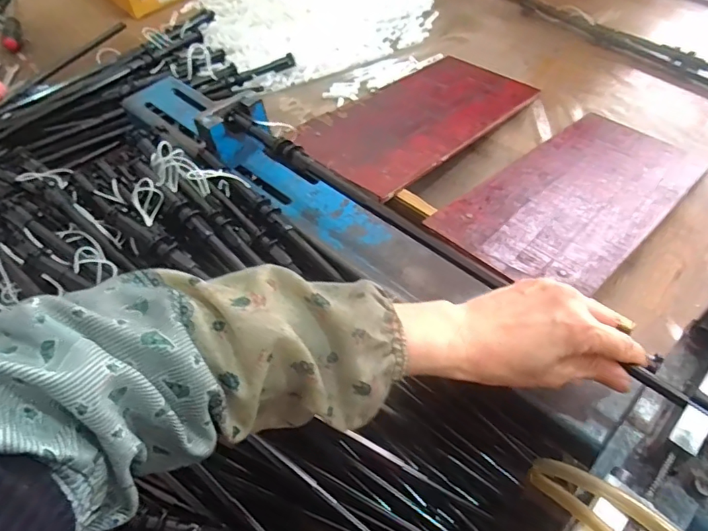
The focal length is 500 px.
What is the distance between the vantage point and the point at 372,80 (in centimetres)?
79.3

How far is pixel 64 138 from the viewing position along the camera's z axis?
2.404 ft

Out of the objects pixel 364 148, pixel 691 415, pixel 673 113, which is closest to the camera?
pixel 691 415

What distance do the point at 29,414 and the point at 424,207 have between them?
0.409m

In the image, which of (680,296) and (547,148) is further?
(547,148)

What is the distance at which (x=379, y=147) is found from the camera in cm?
59.5

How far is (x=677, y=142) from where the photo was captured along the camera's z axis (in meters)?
0.642

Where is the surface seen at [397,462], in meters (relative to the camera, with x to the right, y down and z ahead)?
(0.036, 0.160, 0.400)

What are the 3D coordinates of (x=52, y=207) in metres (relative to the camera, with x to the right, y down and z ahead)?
(-0.312, -0.060, 0.533)

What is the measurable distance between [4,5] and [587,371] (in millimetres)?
1371

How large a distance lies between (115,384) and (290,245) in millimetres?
302

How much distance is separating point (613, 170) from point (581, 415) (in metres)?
0.353

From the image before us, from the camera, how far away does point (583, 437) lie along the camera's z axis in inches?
13.61

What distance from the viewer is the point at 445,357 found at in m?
0.299

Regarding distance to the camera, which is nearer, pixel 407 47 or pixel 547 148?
pixel 547 148

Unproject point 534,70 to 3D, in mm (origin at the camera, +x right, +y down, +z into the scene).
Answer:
(286, -308, 768)

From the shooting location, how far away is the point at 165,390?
231mm

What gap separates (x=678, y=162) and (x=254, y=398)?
612 millimetres

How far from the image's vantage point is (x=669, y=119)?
67.4cm

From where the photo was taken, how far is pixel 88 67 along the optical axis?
2.898 feet

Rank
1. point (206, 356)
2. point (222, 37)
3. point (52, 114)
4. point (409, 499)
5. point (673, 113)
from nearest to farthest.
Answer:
point (206, 356), point (409, 499), point (673, 113), point (52, 114), point (222, 37)

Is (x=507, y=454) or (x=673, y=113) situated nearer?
(x=507, y=454)

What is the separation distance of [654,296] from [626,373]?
0.758 feet
